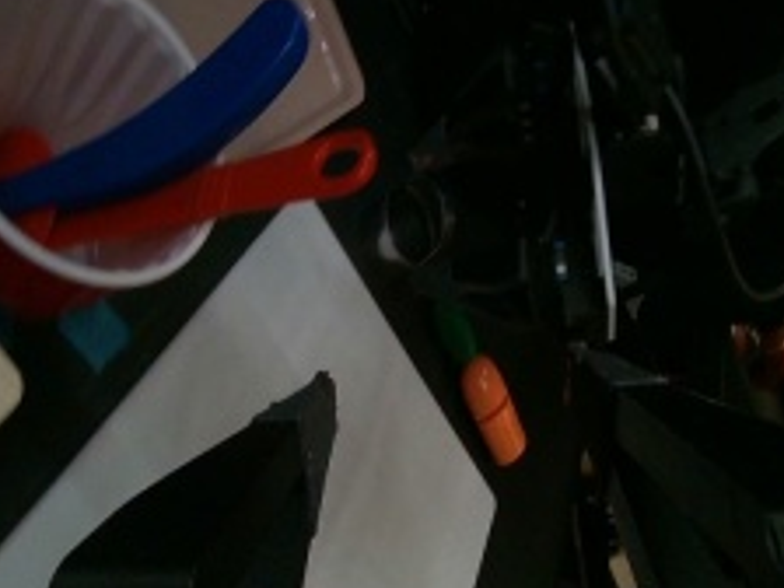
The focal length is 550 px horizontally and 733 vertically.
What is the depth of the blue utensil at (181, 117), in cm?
22.4
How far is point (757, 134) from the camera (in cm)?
29.2
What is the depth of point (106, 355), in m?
0.289
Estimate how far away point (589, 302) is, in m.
0.298
